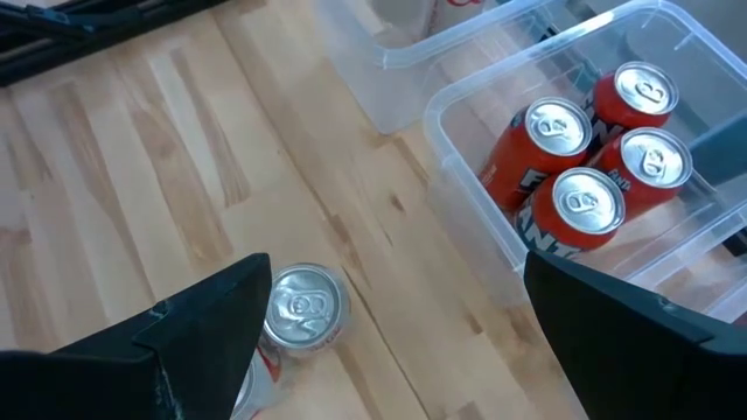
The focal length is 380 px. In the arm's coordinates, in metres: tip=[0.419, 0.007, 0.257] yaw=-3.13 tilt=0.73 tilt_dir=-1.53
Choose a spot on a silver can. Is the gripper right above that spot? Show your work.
Silver can: at (307, 319)
Spot straight below the gripper: (390, 332)
Error right in the picture: about -0.057 m
Error up in the picture: about 0.001 m
Picture right, in the arm's axes = (cos(yaw), sin(yaw)) = (cos(-3.13), sin(-3.13)) = (-1.000, -0.012)
Picture up, in the arm's axes = (-sin(yaw), cos(yaw)) = (0.012, -1.000)
Move = error right * picture right + error up * picture up = -0.057 * (-1.000, -0.012) + 0.001 * (0.012, -1.000) = (0.057, 0.000) m
Target = tip + move = (0.419, 0.007) + (0.057, 0.000) = (0.476, 0.007) m
Distance to move = sqrt(0.057^2 + 0.000^2) = 0.057 m
Lined up (within 0.02 m)? 0.057 >= 0.02, so no
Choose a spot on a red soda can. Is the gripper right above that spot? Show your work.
Red soda can: at (644, 159)
Spot straight below the gripper: (390, 332)
Error right in the picture: about 0.199 m
Error up in the picture: about 0.122 m
Picture right, in the arm's axes = (cos(yaw), sin(yaw)) = (cos(-3.13), sin(-3.13)) = (-1.000, -0.012)
Picture up, in the arm's axes = (-sin(yaw), cos(yaw)) = (0.012, -1.000)
Move = error right * picture right + error up * picture up = 0.199 * (-1.000, -0.012) + 0.122 * (0.012, -1.000) = (-0.198, -0.124) m
Target = tip + move = (0.419, 0.007) + (-0.198, -0.124) = (0.221, -0.117) m
Distance to move = sqrt((-0.198)^2 + (-0.124)^2) = 0.234 m
Lined up (within 0.02 m)? 0.234 >= 0.02, so no
